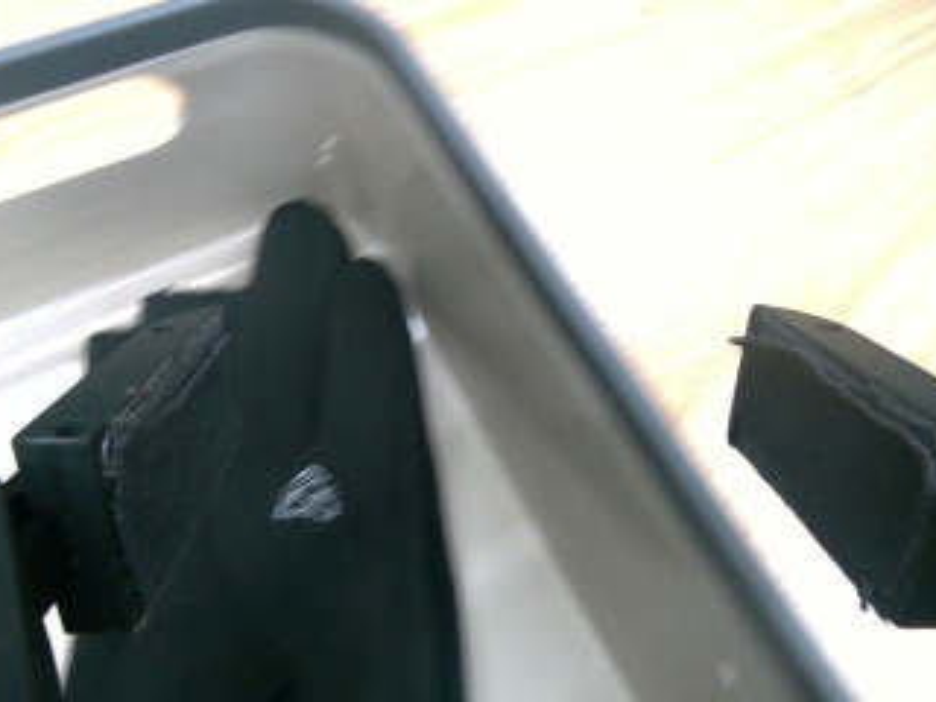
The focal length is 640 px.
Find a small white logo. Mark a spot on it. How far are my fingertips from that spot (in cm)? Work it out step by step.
Where the fingertips would meet: pixel (498, 362), depth ≈ 11.2 cm
Small white logo: pixel (311, 498), depth ≈ 19.0 cm
Forward = object depth - fingertip depth = 19.0 - 11.2 = 7.8 cm
Right of the fingertips ≈ -4.9 cm
Down from the fingertips ≈ 4.2 cm
Distance = sqrt(forward^2 + right^2 + down^2) = sqrt(7.8^2 + (-4.9)^2 + 4.2^2) = 10.1 cm
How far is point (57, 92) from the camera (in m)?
0.152
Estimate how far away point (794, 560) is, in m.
0.203
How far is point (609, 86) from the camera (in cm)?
27.9
